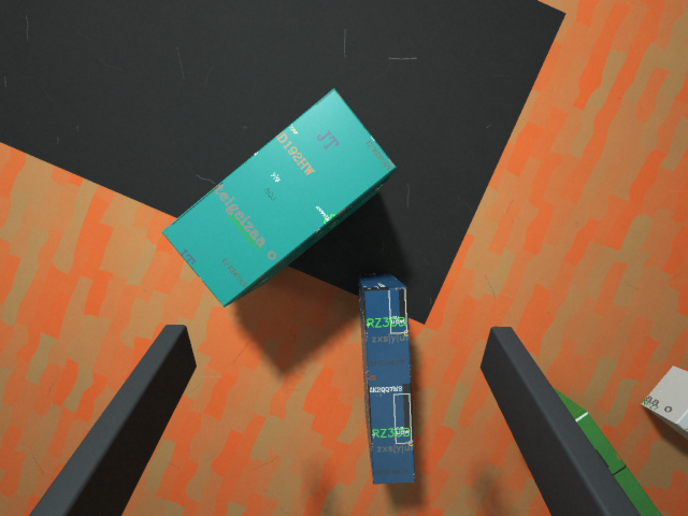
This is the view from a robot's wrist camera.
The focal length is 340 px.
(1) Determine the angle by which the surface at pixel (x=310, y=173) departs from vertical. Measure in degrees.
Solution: 90 deg.
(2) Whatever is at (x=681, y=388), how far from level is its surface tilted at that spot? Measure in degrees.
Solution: 90 deg.
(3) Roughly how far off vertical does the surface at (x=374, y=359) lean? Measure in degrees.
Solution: 90 deg.
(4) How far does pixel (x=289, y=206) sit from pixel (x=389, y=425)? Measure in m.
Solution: 0.132 m.
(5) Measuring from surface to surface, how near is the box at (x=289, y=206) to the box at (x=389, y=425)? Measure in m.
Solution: 0.040 m.
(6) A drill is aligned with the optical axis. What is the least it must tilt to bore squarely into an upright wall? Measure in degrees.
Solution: 86 deg.
